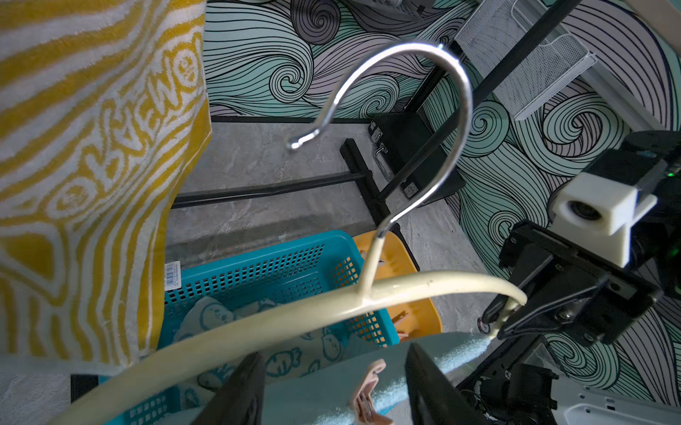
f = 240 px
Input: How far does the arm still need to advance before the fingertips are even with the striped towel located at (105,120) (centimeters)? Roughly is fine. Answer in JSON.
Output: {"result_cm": 10}
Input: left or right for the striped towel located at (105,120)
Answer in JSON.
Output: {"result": "left"}
